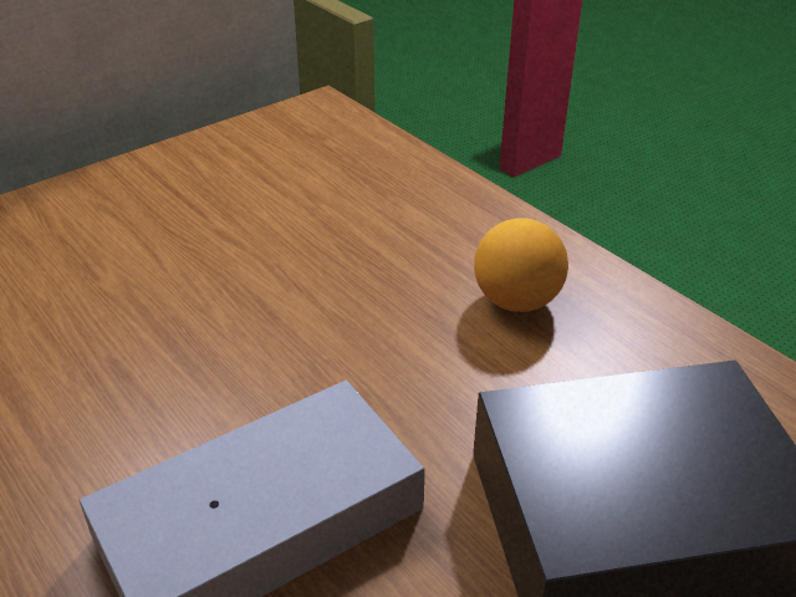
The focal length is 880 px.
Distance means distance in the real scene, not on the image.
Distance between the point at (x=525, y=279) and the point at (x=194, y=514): 26.8 cm
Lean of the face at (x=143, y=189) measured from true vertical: 90°
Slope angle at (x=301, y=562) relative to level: 90°
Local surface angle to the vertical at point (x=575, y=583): 1°
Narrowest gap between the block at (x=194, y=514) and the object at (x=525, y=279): 13.5 cm
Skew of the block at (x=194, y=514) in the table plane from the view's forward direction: 56°
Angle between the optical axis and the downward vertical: 51°
